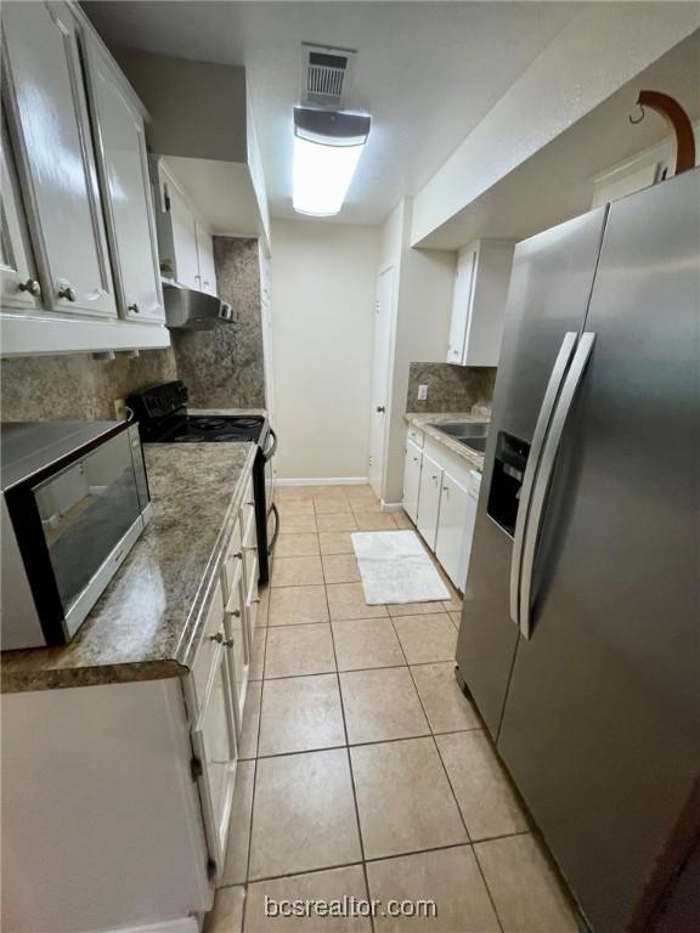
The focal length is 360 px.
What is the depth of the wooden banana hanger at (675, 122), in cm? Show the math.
Opposite edges: (637, 96), (695, 163)
Physical size ~ 21.1 cm
Size in the image = sqrt((695 - 637)**2 + (163 - 96)**2) = 89 px
Depth = focal length * physical size / size in the image = 360 * 21.1 / 89 = 85.3 cm
